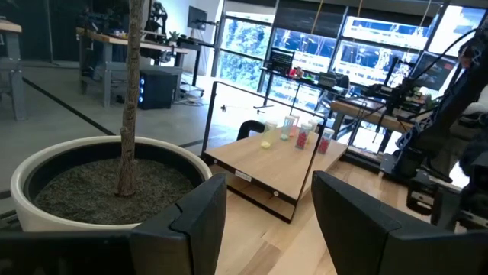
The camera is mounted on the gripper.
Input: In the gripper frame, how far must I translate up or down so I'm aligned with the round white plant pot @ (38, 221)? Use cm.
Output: down 3.1 centimetres
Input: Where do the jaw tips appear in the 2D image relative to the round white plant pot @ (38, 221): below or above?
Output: above
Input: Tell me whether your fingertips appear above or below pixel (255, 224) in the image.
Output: above
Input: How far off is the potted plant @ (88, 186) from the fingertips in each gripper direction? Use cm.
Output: left 13.0 centimetres, down 4.0 centimetres and forward 6.5 centimetres
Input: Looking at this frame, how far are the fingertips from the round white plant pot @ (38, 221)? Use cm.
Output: 12.6 centimetres
